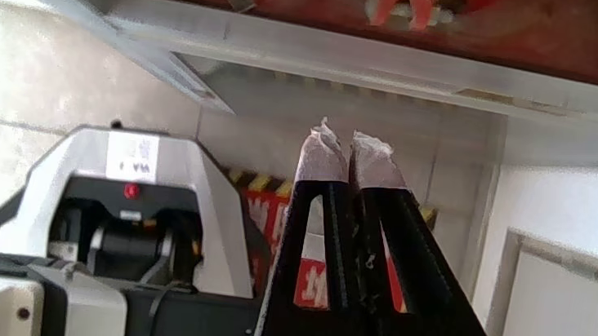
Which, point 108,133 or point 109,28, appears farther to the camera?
point 108,133

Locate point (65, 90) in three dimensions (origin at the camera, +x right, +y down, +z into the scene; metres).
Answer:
(-0.588, -0.195, 1.350)

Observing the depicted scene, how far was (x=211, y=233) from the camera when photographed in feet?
3.701

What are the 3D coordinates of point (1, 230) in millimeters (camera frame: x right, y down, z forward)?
(-651, 137, 1167)

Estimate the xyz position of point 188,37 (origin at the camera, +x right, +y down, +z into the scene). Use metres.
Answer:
(-0.081, -0.096, 0.392)

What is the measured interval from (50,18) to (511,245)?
124.6 centimetres

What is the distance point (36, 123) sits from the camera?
1356 mm

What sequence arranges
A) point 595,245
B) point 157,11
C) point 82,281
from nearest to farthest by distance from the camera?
point 157,11 → point 82,281 → point 595,245

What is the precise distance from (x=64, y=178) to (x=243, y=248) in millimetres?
402

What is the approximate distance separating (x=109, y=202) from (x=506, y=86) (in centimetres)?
93.1

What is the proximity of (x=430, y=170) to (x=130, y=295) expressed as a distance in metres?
1.007

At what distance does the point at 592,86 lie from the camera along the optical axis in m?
0.385

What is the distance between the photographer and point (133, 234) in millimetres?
1174

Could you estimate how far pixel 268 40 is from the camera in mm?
387

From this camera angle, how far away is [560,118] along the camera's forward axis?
0.439 m

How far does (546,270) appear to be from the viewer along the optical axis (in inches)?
42.77

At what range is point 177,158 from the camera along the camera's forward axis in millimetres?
1113

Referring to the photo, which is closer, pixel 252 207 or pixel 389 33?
pixel 389 33

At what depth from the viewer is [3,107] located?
1.354 meters

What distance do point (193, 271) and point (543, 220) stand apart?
75.4 centimetres

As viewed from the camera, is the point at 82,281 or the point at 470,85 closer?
the point at 470,85

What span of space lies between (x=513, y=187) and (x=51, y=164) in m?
1.024

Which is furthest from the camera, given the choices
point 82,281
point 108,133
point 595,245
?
point 108,133
